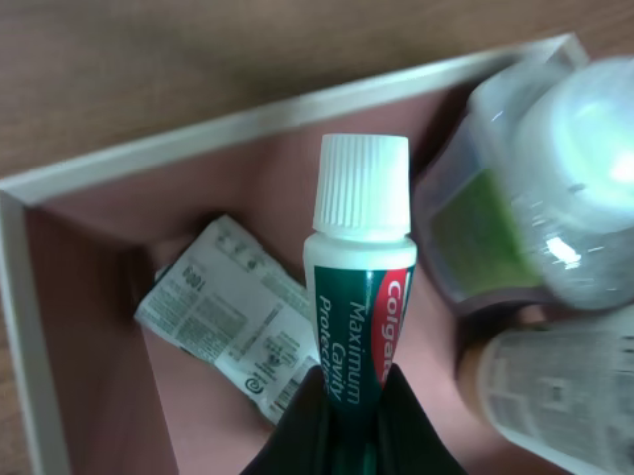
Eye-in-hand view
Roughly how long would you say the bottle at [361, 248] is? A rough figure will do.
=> I'd say 2 inches.
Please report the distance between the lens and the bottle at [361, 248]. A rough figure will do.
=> Approximately 3 inches.
